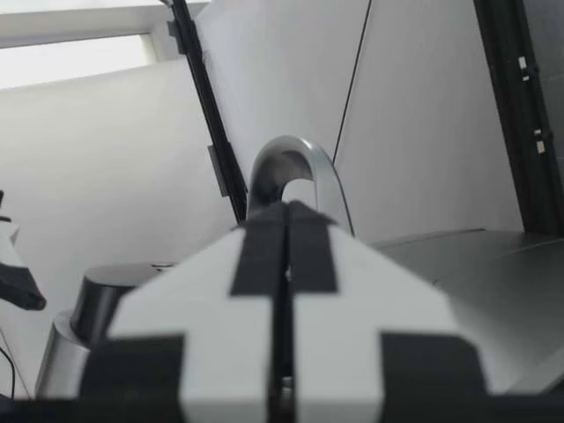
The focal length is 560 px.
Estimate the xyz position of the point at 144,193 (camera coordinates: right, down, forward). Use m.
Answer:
(-0.209, -0.040, 0.868)

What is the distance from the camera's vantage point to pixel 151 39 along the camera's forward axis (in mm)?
3038

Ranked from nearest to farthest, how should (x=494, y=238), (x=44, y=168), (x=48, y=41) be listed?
(x=494, y=238)
(x=44, y=168)
(x=48, y=41)

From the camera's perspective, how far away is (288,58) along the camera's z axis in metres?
0.600

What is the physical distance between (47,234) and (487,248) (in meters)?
0.709

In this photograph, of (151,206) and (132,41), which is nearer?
(151,206)

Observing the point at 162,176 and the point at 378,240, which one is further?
the point at 162,176

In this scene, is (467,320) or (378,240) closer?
(467,320)

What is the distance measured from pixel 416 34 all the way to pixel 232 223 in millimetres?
532

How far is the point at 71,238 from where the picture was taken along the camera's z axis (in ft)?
2.811

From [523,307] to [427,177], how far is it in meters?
0.248

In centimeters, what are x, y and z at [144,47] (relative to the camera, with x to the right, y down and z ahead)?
(-71.5, -91.8, 298.6)

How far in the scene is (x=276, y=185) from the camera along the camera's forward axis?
0.311m

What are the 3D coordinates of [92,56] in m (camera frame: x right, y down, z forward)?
(-0.910, -0.794, 2.736)

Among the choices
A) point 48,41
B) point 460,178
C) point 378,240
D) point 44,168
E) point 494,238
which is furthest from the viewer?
point 48,41

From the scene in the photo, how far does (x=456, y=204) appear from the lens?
0.444 meters

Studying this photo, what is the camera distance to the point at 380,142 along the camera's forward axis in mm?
506

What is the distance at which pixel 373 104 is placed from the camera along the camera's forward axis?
49.5 cm

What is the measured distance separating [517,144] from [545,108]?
0.025 meters

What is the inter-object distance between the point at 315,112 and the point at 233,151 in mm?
268

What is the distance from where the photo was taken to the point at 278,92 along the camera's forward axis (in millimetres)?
646

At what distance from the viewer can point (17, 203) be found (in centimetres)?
83.4

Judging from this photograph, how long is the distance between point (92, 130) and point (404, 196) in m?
0.527
